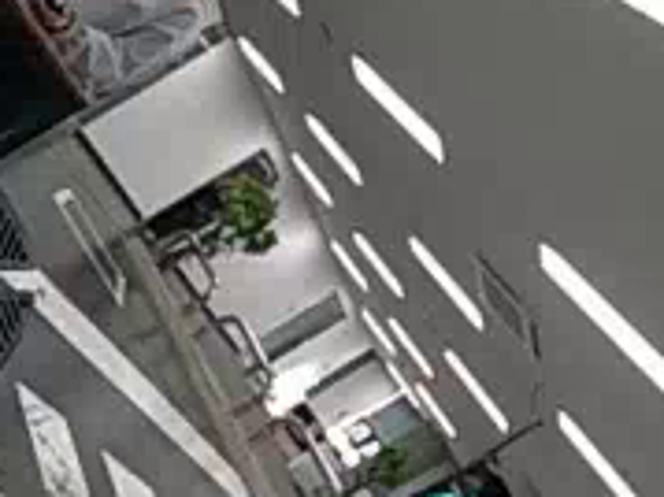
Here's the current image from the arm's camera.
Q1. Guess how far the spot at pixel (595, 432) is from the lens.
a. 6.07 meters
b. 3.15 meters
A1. a.

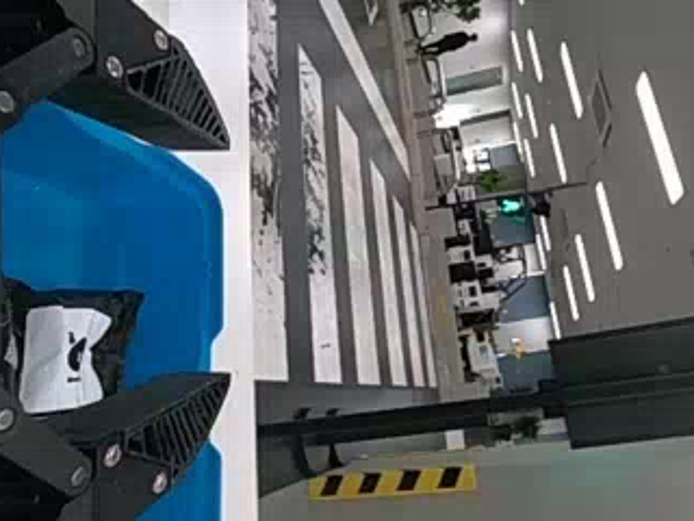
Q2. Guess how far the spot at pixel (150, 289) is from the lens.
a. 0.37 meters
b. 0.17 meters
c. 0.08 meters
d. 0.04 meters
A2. a.

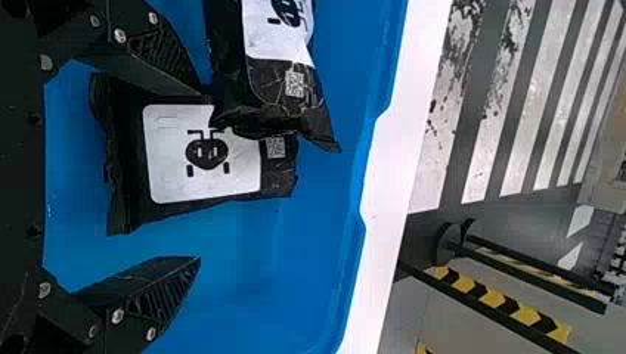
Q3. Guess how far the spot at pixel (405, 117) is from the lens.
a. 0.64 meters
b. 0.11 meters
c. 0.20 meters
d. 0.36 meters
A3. d.

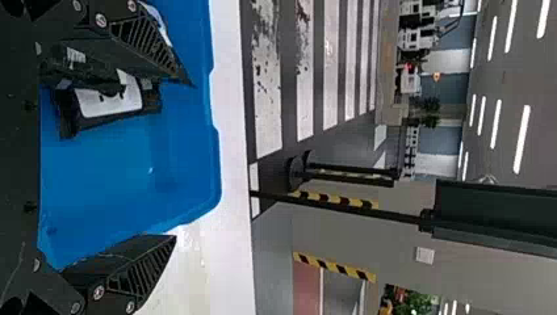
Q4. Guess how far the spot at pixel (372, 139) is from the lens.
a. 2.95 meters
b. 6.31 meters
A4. b.

